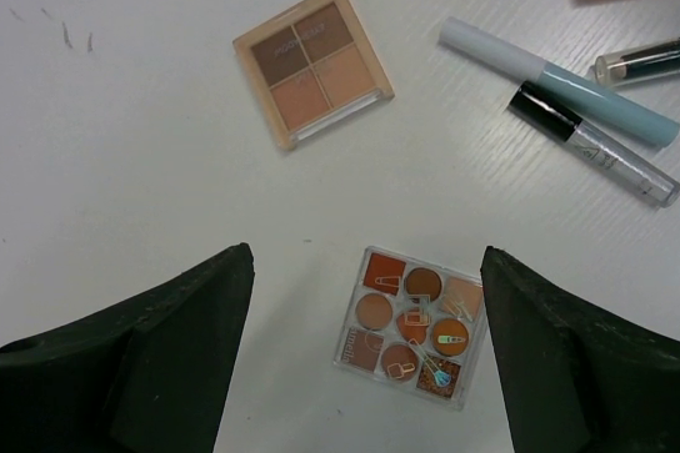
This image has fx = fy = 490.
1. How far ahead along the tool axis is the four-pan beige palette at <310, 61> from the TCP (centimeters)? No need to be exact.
Approx. 14 cm.
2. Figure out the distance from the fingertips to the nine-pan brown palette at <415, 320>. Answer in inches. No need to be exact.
About 5 in from the nine-pan brown palette at <415, 320>.
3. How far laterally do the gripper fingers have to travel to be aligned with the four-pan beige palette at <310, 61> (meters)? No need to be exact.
Just about 0.03 m left.
